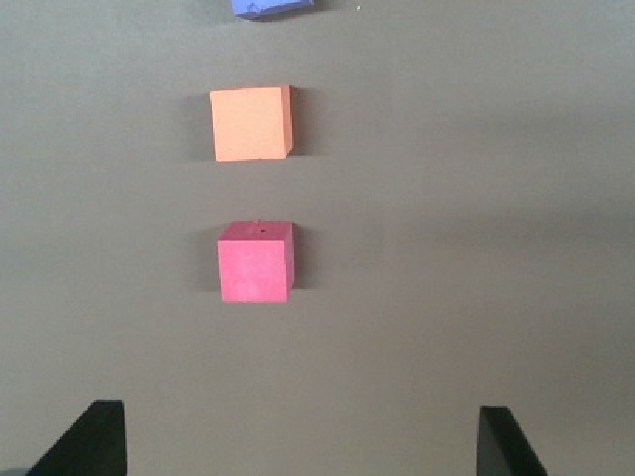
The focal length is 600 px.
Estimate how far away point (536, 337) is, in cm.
60.7
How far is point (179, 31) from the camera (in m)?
0.54
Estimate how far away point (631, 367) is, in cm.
61.1
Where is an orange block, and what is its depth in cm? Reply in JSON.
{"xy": [251, 118], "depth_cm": 49.5}
